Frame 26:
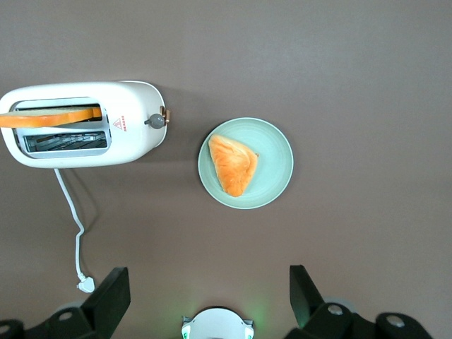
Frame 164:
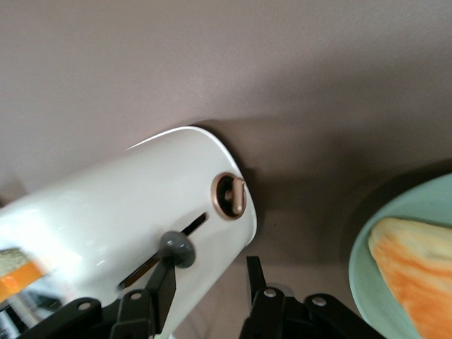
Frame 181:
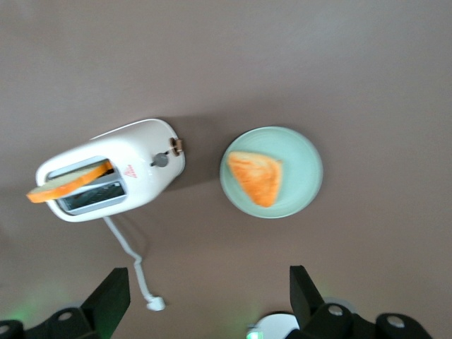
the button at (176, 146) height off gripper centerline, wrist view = up: 50 millimetres
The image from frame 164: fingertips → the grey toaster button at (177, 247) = 22 millimetres
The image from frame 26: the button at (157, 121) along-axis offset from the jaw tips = 290 millimetres
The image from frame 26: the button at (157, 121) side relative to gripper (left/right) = left
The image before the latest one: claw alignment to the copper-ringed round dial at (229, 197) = right: 10 millimetres; up: 26 millimetres
